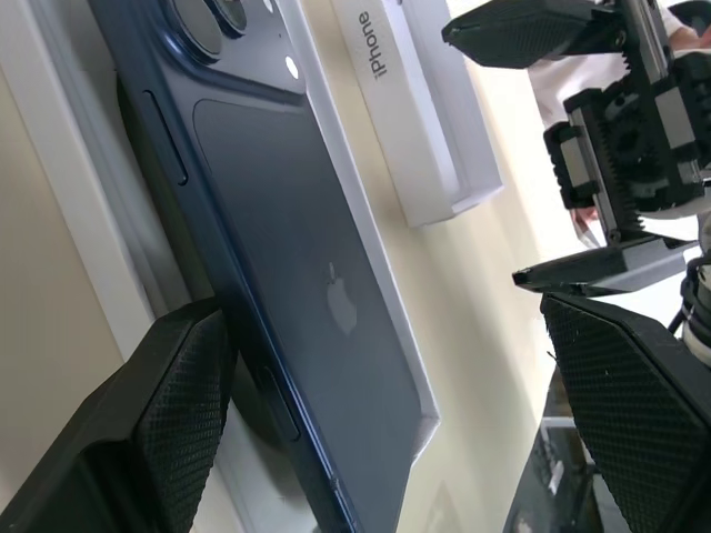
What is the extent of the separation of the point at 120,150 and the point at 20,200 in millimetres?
22

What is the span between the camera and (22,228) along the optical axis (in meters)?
0.087

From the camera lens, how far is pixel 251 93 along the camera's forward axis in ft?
0.361

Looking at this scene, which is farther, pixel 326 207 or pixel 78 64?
pixel 326 207

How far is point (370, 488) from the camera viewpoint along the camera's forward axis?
103mm

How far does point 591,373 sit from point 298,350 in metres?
0.057

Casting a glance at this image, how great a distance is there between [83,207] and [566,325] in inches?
4.07

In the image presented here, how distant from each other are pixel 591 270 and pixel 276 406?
102 mm

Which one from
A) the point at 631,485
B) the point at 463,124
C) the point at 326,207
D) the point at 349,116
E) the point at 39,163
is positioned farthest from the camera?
the point at 463,124

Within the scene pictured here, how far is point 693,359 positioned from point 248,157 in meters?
0.091

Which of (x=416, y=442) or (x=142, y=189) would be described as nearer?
(x=142, y=189)

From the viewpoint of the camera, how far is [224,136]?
0.304ft

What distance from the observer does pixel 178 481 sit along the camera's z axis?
6.6cm

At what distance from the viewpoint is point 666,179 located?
14.9 cm

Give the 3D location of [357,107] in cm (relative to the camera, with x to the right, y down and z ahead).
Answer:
(0.1, -7.8, 21.3)

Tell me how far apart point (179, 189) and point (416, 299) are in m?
0.153

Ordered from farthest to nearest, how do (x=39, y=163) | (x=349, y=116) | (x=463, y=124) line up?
(x=463, y=124)
(x=349, y=116)
(x=39, y=163)

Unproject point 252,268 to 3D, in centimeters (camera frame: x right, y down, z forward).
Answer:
(-2.0, 0.0, 8.7)

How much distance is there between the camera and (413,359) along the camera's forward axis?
0.560 feet

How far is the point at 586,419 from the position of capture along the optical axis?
8.1 cm

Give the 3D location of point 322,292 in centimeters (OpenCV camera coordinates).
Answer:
(-0.8, 0.6, 11.3)

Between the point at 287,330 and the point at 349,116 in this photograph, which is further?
the point at 349,116

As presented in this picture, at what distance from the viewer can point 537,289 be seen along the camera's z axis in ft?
0.421
